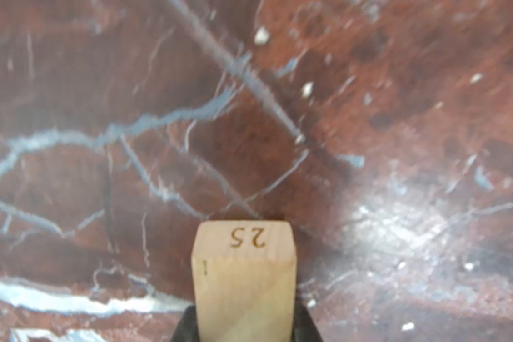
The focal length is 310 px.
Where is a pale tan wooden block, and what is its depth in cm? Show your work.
Pixel: (244, 256)
Edges: (197, 321), (292, 321)
Span in pixels = 292 − 197 = 95 px
True span ≈ 2.4 cm
Depth = focal length × true span ÷ span in pixels = 310 × 2.4 ÷ 95 = 7.8 cm
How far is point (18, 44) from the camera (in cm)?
7.4
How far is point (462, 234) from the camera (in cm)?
8.2
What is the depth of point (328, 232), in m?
0.085
